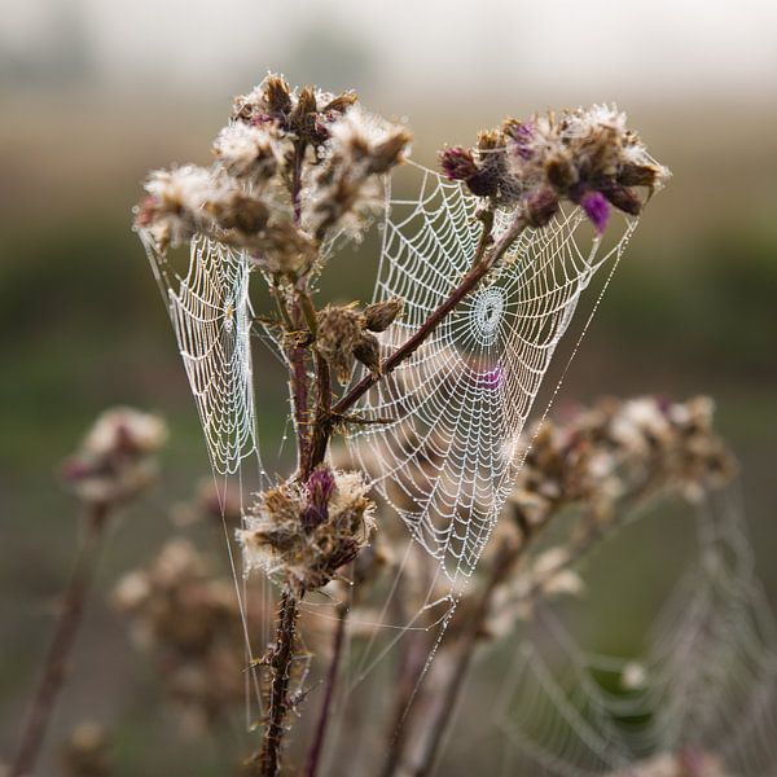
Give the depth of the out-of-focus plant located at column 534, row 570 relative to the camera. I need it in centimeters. The depth is 75.0 centimeters.
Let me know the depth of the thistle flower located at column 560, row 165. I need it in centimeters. Looks like 44.9 centimeters.
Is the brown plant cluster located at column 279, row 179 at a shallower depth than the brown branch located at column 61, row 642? yep
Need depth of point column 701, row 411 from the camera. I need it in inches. Somewhere near 29.8 inches.
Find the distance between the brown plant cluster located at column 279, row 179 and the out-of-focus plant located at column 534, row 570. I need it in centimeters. That's roughly 34.6 centimeters.
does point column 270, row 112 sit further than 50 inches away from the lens nope
